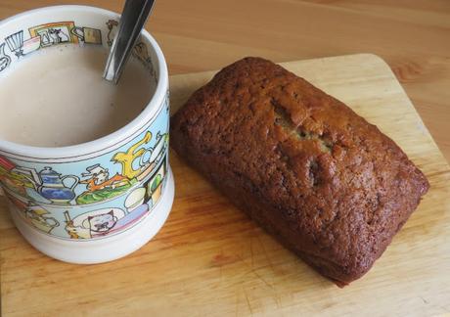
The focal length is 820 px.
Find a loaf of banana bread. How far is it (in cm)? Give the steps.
Pixel: (299, 165)
Edges: (196, 91), (395, 232)
Size in the image = √((395 - 196)² + (232 - 91)²) = 244 px
True size ≈ 13.0 cm
Distance from the camera = focal length · true size / size in the image = 820 · 13.0 / 244 = 43.7 cm
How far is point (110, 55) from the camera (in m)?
0.410
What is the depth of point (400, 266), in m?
0.436
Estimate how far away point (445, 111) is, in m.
0.539
